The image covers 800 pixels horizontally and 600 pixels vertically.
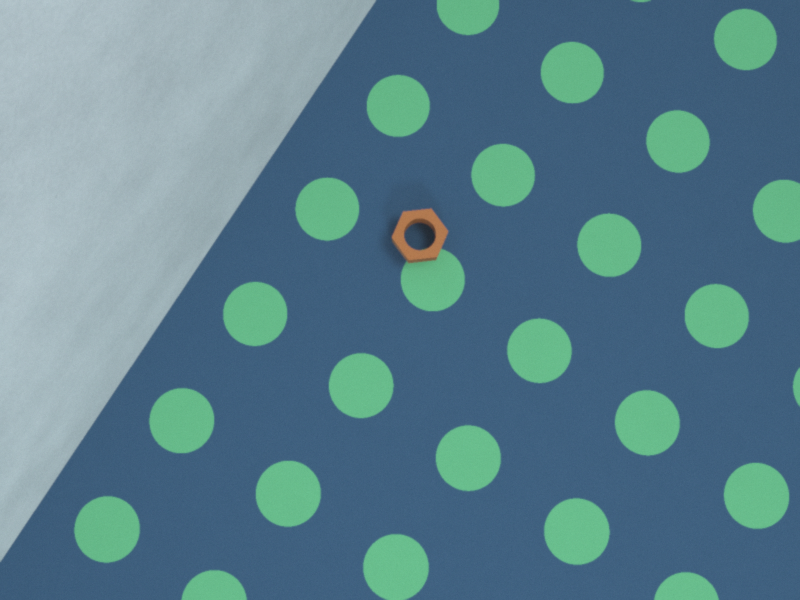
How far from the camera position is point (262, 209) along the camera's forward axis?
0.996 ft

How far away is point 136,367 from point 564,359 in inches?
4.44

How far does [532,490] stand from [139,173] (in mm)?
138

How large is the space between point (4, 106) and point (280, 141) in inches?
6.16

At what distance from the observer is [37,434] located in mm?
256

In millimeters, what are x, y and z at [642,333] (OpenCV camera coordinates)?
(64, 9, 300)

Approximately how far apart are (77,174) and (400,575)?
15.1 centimetres

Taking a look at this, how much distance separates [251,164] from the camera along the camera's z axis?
0.29m

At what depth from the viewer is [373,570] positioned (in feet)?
0.97

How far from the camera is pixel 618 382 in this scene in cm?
29.9

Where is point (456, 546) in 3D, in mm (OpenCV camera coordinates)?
(15, 64, 295)

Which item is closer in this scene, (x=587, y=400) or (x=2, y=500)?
(x=2, y=500)

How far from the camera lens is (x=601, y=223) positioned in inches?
11.94

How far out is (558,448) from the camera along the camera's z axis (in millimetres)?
298

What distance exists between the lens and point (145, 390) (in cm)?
29.9

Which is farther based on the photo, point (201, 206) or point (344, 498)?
point (344, 498)

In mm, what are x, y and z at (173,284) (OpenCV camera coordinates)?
(-58, -4, 289)

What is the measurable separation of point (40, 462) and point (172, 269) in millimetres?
56

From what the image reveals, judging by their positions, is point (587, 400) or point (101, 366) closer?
point (101, 366)

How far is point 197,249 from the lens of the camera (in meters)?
0.29

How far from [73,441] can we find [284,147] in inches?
3.71
